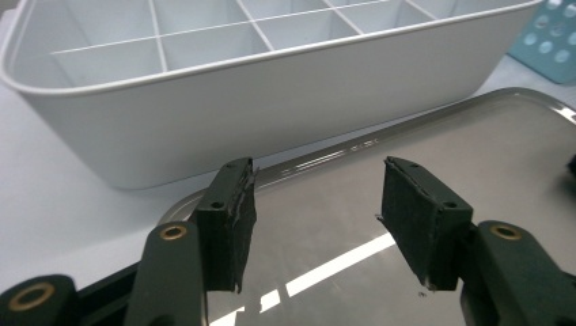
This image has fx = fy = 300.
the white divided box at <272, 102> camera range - 15.6 centimeters
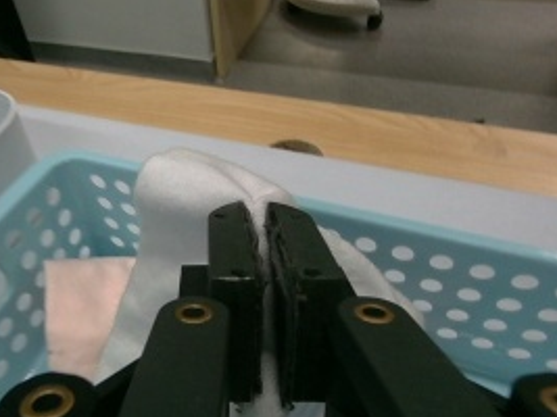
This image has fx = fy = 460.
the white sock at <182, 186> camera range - 11.1 centimeters
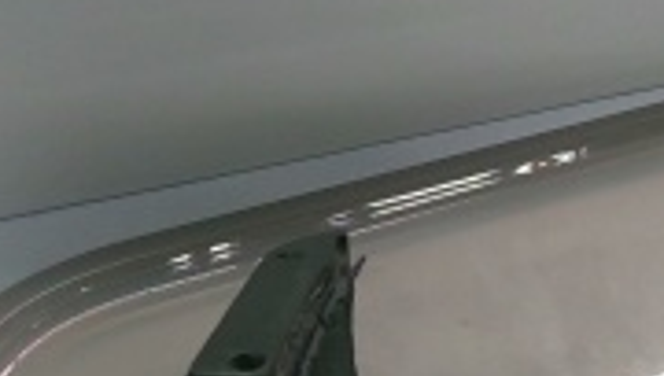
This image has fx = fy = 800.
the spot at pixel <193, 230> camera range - 15.5 centimeters
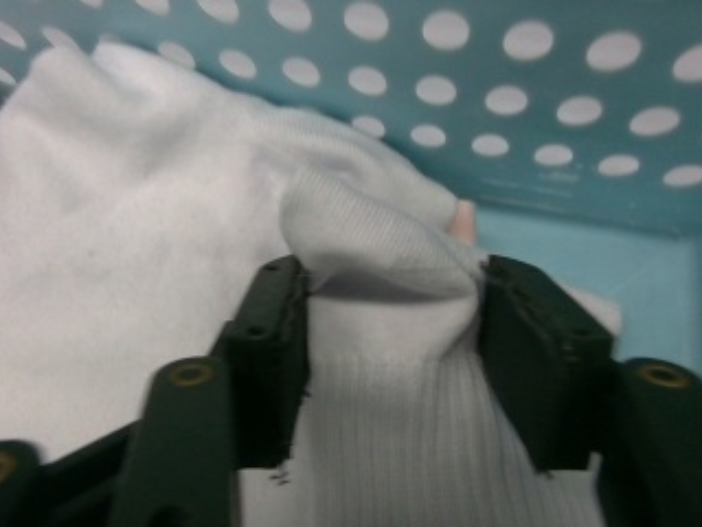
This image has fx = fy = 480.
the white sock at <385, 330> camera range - 8.2 centimeters
